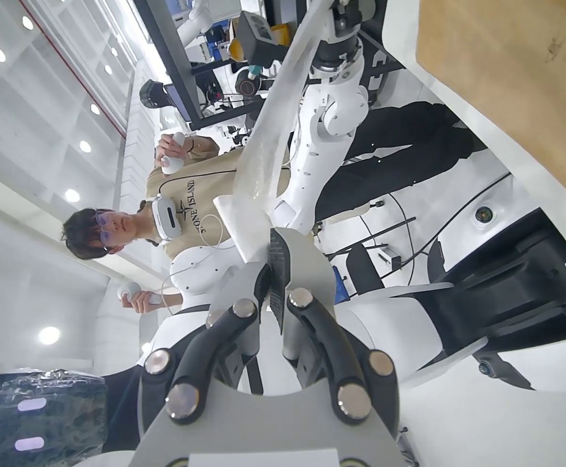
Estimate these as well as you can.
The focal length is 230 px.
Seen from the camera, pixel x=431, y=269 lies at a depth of 88.6 cm.
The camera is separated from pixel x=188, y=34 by 113.0 cm.
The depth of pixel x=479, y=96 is 17.4 cm.
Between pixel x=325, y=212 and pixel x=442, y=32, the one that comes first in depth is pixel x=442, y=32.
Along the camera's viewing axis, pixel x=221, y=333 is 7.4 cm out.
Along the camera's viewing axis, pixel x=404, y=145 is 86.6 cm out.
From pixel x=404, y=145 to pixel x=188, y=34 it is 121.3 cm.
